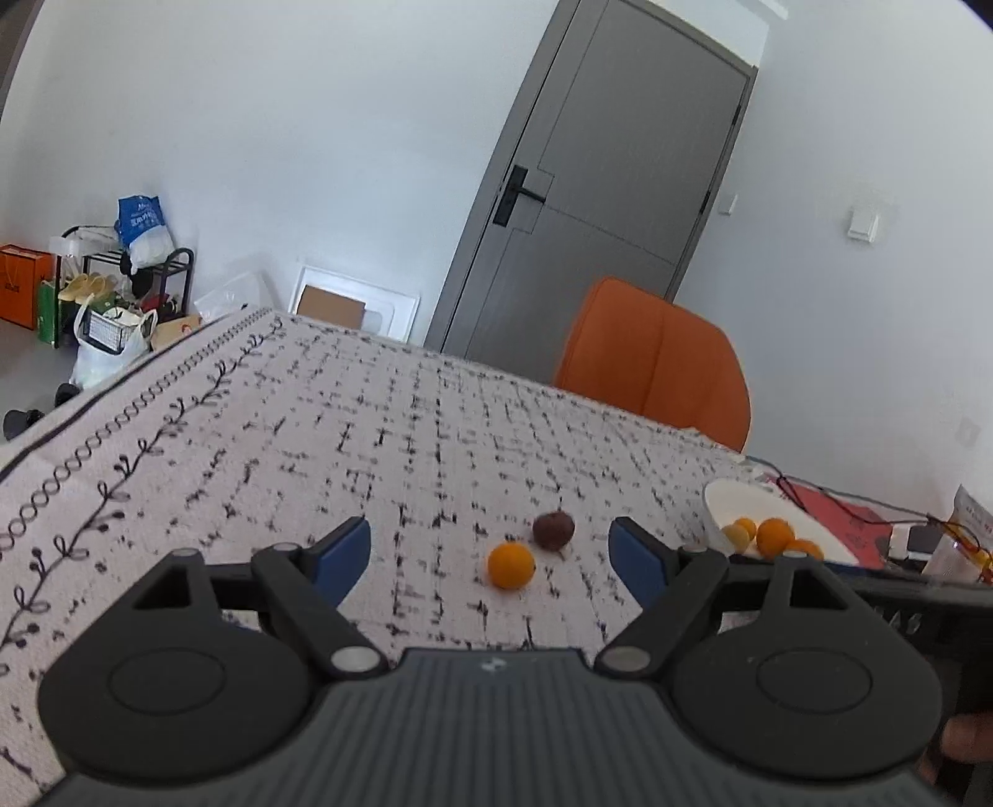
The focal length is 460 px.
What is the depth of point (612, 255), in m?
1.674
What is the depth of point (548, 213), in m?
1.583
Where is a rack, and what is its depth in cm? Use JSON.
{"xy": [189, 256], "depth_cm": 142.4}
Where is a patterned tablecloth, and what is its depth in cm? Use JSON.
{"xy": [347, 446], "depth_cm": 28.6}
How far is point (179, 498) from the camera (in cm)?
18.8
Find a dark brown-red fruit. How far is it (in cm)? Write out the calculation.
Pixel: (553, 529)
Edge pixels: (539, 516), (567, 544)
Span in pixels = √((567 - 539)² + (544 - 516)²) = 40 px
Physical span ≈ 2.4 cm
Depth = focal length × physical span / span in pixels = 460 × 2.4 / 40 = 27.6 cm
